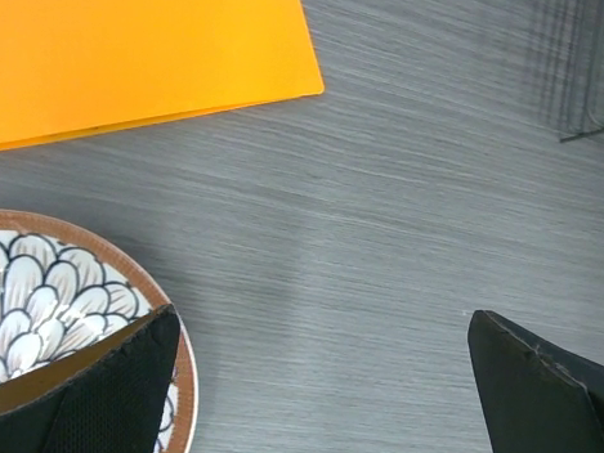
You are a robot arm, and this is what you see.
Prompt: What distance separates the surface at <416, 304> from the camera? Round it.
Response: 36 cm

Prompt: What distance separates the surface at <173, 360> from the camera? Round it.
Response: 14 cm

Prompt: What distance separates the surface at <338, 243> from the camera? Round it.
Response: 35 cm

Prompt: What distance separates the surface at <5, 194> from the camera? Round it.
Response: 32 cm

